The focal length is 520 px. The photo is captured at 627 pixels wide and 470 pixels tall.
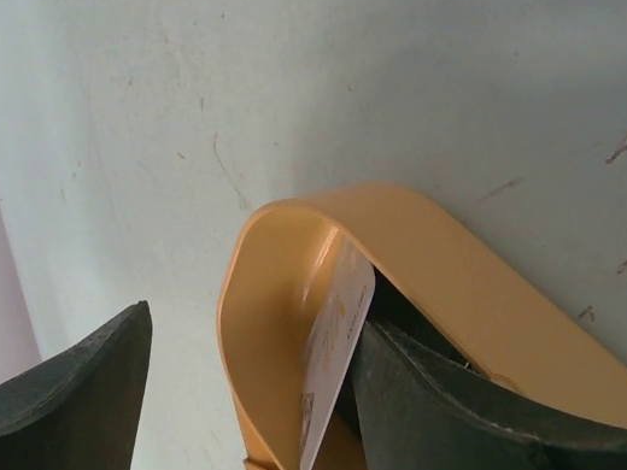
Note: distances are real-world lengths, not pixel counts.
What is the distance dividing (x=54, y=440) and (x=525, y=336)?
0.100m

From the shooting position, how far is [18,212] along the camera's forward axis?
0.602m

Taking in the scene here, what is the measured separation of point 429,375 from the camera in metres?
0.096

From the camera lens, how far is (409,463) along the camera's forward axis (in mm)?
95

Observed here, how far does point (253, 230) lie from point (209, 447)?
0.759 ft

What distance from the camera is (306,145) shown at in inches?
7.81

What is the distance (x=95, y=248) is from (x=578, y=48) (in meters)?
0.378

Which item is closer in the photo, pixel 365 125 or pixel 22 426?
pixel 22 426

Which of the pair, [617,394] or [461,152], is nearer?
[617,394]

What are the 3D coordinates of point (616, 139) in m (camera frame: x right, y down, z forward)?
(0.067, -0.021, 0.125)

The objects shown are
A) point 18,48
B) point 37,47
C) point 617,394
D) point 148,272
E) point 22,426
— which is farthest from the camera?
point 18,48

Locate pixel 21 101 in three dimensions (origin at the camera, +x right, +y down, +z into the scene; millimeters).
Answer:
(-280, -128, 473)

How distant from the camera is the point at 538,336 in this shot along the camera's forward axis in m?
0.124

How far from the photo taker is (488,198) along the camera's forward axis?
5.93 inches

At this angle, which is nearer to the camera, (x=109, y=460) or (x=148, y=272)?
(x=109, y=460)

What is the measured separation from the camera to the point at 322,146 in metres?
0.193

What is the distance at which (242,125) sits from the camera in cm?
22.5

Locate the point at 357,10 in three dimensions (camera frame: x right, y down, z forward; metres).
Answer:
(0.013, -0.070, 0.168)

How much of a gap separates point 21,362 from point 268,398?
742 mm

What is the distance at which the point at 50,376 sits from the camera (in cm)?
8.6

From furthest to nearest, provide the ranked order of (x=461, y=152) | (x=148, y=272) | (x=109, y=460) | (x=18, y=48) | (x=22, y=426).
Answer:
(x=18, y=48)
(x=148, y=272)
(x=461, y=152)
(x=109, y=460)
(x=22, y=426)

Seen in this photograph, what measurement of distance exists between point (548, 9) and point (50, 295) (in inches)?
23.61

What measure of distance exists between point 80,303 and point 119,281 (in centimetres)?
13.0
